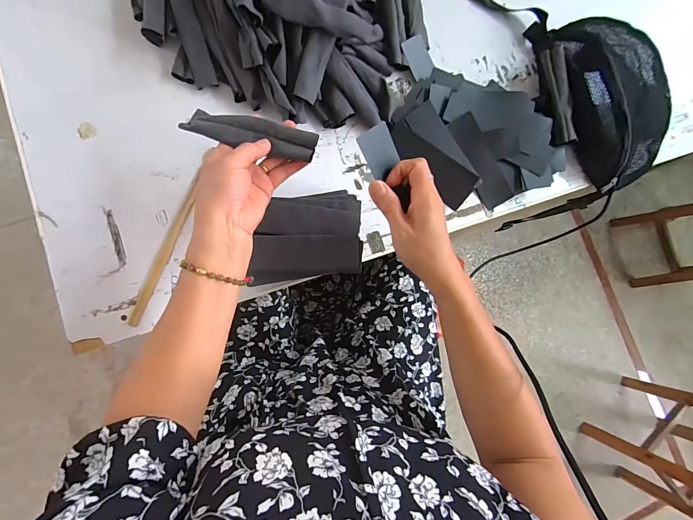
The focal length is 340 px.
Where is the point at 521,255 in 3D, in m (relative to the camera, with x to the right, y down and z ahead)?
(0.703, -0.018, 1.368)

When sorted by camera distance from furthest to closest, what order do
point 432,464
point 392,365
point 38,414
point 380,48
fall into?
point 38,414 > point 380,48 > point 392,365 > point 432,464

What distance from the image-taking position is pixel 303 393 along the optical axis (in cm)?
39.2

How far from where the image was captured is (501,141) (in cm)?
51.5

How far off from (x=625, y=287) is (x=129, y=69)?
178.9cm

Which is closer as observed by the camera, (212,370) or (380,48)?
(212,370)

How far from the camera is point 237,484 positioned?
0.230m

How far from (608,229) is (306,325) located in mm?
1438

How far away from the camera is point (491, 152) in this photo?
523 mm

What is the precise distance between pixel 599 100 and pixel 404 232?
1.402ft

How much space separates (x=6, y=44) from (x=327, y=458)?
69.0cm

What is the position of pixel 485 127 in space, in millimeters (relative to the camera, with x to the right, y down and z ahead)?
(208, -199, 510)

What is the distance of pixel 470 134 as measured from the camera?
51.6 cm

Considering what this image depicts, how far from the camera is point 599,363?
4.718 ft

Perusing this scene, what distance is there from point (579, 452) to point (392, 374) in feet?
4.360

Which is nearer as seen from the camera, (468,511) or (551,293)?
(468,511)

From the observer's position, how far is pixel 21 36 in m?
0.484

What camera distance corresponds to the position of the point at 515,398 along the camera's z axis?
1.159ft

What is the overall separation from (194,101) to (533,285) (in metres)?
1.360

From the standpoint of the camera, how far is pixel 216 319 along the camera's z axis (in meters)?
0.332

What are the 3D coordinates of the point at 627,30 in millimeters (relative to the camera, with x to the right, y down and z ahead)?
(430, -351, 521)

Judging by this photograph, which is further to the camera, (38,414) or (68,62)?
(38,414)

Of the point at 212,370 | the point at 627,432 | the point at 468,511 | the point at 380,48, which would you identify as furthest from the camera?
the point at 627,432
